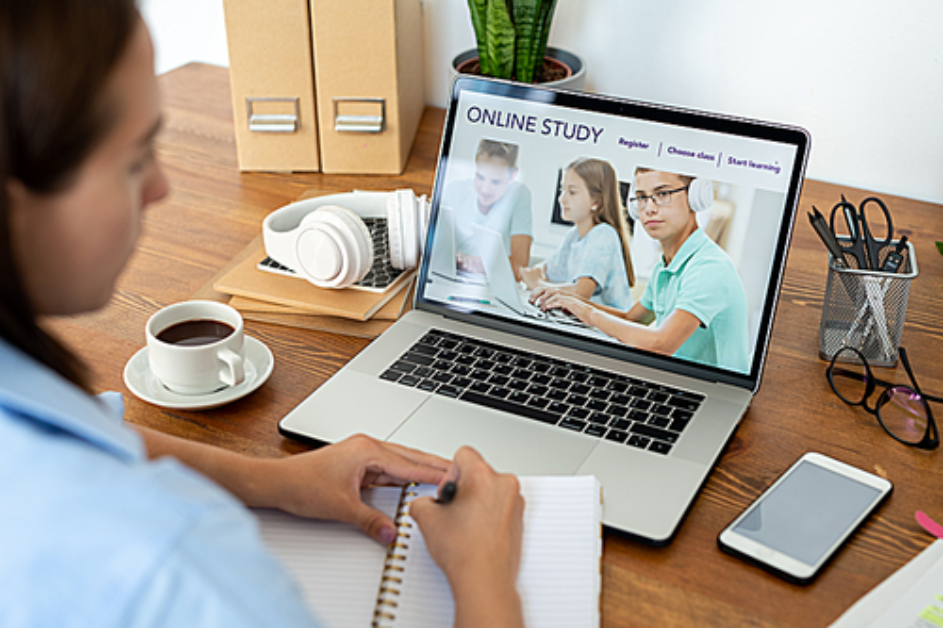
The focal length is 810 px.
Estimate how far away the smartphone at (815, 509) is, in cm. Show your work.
Edges: (719, 543), (892, 486)
True size across the view: about 15.1 cm
Apparent size = sqrt((892 - 719)^2 + (543 - 486)^2) = 182 px
Distance = focal length * true size / apparent size = 810 * 15.1 / 182 = 67.2 cm
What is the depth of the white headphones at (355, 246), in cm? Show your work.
Edges: (264, 244), (425, 236)
True size across the view: about 18.9 cm
Apparent size = sqrt((425 - 264)^2 + (244 - 236)^2) = 161 px
Distance = focal length * true size / apparent size = 810 * 18.9 / 161 = 95.1 cm
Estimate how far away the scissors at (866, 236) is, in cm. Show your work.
Edges: (872, 196), (872, 270)
True size across the view: about 7.8 cm
Apparent size = 270 - 196 = 74 px
Distance = focal length * true size / apparent size = 810 * 7.8 / 74 = 85.4 cm
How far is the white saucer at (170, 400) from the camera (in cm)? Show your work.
Edges: (124, 383), (274, 367)
True size across the view: about 15.0 cm
Apparent size = sqrt((274 - 124)^2 + (383 - 367)^2) = 151 px
Distance = focal length * true size / apparent size = 810 * 15.0 / 151 = 80.5 cm
